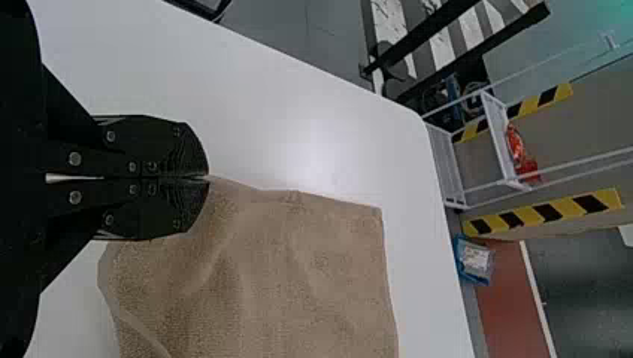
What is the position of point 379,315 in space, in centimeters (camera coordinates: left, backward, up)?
(-7.4, -37.6, -16.1)

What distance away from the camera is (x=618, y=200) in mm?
1523

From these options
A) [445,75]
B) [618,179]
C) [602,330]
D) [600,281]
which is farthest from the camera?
[600,281]

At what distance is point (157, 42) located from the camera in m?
0.321

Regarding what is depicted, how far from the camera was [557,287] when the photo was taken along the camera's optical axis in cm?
278.1

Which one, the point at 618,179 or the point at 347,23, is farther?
the point at 347,23

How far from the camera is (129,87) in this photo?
29.0cm

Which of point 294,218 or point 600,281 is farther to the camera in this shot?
point 600,281

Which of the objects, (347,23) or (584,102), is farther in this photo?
(347,23)

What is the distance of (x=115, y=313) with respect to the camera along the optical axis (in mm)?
232

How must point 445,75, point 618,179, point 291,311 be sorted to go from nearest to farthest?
1. point 291,311
2. point 618,179
3. point 445,75

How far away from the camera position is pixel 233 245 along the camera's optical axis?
0.300m

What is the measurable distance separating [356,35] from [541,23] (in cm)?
110.6

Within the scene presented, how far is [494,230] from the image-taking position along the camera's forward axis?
78.36 inches

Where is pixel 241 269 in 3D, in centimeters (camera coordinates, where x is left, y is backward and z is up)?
(6.9, -29.6, -8.4)

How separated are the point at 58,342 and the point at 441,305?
1.418 ft

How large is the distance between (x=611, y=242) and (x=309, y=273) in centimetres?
570.8

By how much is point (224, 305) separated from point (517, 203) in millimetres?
2000

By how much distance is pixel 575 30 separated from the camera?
1.775 m

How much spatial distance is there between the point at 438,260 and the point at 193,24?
0.455 metres

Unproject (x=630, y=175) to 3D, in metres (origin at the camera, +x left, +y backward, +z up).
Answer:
(-1.465, -1.495, 0.011)

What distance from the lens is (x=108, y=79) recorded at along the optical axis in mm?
281

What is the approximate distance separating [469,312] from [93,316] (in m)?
2.064
